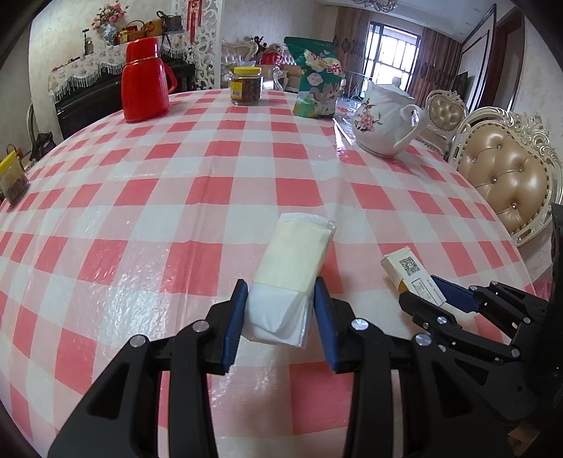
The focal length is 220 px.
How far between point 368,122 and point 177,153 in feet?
1.136

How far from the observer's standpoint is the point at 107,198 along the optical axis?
0.232 meters

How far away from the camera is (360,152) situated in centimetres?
38.4

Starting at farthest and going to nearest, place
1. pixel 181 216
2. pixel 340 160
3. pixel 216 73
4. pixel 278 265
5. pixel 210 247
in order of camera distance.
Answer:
pixel 216 73 → pixel 340 160 → pixel 181 216 → pixel 210 247 → pixel 278 265

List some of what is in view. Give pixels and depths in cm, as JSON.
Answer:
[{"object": "cream tissue pack", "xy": [291, 267], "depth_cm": 11.8}, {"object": "green snack bag", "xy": [318, 81], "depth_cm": 41.2}, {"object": "red thermos", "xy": [144, 81], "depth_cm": 36.3}, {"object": "yellow-lidded jar", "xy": [246, 86], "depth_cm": 47.6}, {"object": "white floral teapot", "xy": [387, 119], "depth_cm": 32.2}]

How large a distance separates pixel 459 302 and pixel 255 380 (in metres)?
0.172

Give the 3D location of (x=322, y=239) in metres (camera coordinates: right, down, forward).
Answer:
(0.026, 0.005, 0.131)

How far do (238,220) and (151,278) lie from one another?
10.9cm

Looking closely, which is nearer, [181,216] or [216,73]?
[181,216]

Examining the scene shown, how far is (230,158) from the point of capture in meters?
0.315

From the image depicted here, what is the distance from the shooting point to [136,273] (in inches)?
6.69

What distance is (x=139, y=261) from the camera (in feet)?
0.586

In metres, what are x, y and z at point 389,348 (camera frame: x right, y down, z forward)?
(0.038, 0.041, 0.060)

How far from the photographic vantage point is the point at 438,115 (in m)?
1.723

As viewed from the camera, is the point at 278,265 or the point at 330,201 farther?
the point at 330,201

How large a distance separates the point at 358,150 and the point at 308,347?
14.55 inches

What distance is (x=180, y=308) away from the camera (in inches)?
6.15

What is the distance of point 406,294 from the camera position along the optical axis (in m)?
0.145
